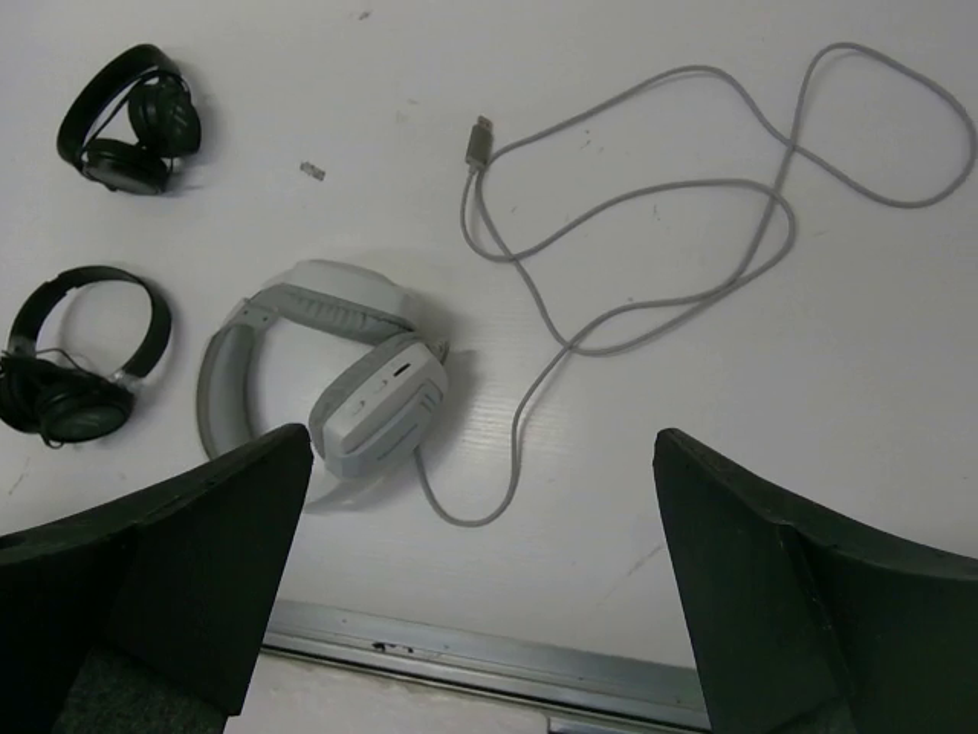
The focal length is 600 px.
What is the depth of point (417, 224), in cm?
53.1
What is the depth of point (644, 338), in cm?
46.1
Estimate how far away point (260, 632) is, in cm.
12.1
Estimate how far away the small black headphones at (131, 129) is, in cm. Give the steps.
Real size ≈ 13.5 cm
Endpoints: (91, 179), (179, 71)
Apparent size = sqrt((179 - 91)^2 + (179 - 71)^2) = 139 px
Distance from the camera = focal length * real size / apparent size = 600 * 13.5 / 139 = 58.3 cm
